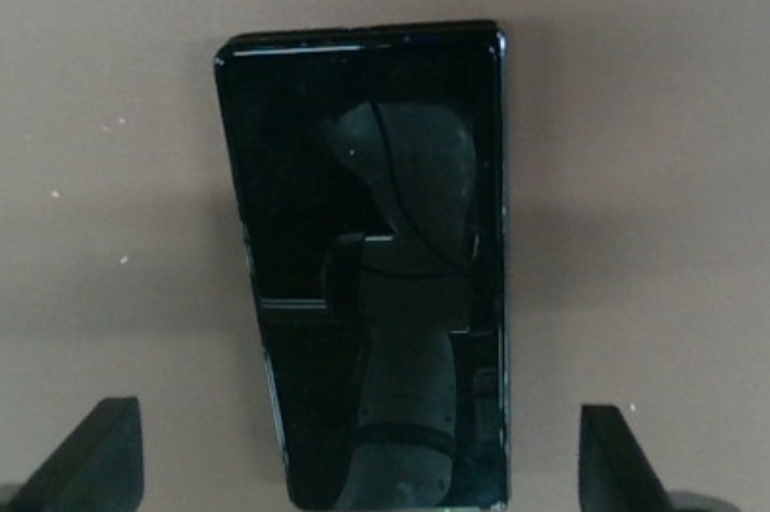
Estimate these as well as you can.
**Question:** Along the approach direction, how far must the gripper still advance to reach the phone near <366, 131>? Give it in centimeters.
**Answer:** 3.1 cm

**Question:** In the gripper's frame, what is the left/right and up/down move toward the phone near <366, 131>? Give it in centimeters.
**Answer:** left 0.1 cm, up 6.1 cm

